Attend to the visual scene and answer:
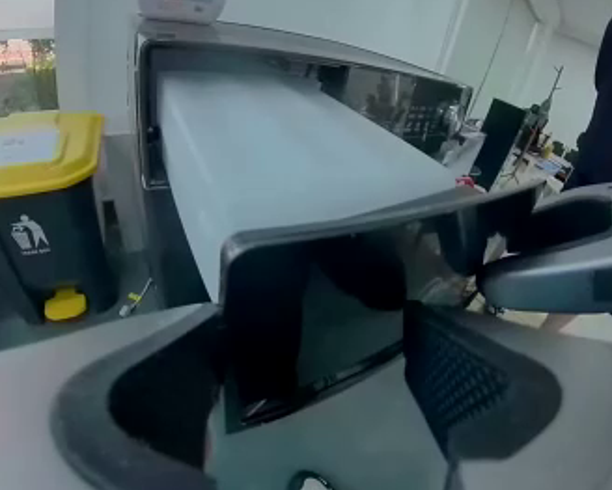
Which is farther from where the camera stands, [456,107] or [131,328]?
[456,107]

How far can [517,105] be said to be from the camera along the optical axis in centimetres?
378.1

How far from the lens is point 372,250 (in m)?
0.091

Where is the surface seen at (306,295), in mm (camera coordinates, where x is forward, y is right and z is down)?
(91, 0, 16)

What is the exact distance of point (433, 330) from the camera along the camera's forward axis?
7.8 cm

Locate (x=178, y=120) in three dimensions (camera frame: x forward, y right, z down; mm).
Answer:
(119, -63, -58)

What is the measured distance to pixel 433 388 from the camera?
79 millimetres

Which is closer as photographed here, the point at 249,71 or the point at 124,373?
the point at 124,373

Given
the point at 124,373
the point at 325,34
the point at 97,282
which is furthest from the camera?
the point at 325,34

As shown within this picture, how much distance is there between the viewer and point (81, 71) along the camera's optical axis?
59.5 cm

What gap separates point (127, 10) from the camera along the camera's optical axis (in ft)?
1.823

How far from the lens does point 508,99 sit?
355.1 cm

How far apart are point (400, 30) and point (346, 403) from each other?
176.6 cm

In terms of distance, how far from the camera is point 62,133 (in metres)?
0.514

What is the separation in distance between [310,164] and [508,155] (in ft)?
10.411

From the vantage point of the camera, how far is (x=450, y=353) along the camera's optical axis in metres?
0.071

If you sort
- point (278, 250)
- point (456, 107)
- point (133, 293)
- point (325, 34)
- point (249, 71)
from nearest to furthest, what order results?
point (278, 250)
point (249, 71)
point (456, 107)
point (133, 293)
point (325, 34)

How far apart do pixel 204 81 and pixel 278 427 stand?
808mm

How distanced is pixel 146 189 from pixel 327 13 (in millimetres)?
1195

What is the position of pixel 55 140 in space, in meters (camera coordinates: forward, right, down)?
(0.485, -0.577, -0.201)

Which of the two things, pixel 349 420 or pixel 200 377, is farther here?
pixel 349 420

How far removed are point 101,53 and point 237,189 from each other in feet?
3.060

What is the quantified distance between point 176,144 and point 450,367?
0.145 m
